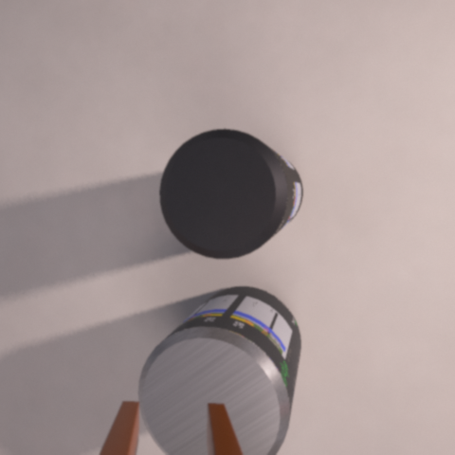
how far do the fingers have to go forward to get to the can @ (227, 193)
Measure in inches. 2.6
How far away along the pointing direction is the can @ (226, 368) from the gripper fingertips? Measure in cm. 9.3
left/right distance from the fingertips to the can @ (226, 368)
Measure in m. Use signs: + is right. 0.023
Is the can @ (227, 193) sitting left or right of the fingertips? right
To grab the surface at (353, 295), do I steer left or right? right
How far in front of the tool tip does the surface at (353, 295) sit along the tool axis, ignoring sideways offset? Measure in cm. 18.1
